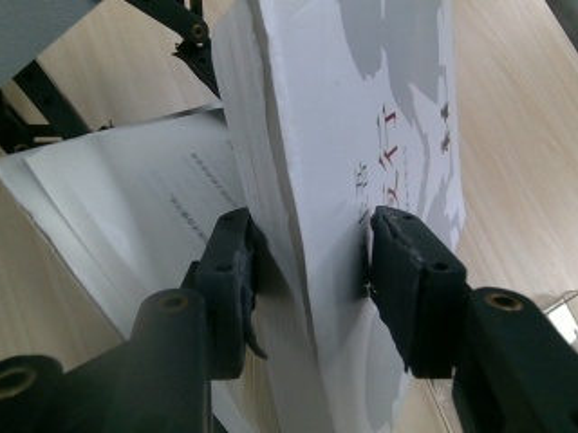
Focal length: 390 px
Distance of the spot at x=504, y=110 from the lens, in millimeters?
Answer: Depth: 351 millimeters.
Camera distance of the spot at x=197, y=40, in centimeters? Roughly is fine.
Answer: Estimated at 16 centimeters.
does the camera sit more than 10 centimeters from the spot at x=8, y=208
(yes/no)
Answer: yes
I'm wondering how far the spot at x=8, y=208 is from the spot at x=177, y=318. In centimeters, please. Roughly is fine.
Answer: Best guess: 21 centimeters.
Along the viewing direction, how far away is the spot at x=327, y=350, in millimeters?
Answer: Looks like 97 millimeters.
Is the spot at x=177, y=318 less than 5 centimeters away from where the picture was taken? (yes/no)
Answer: no
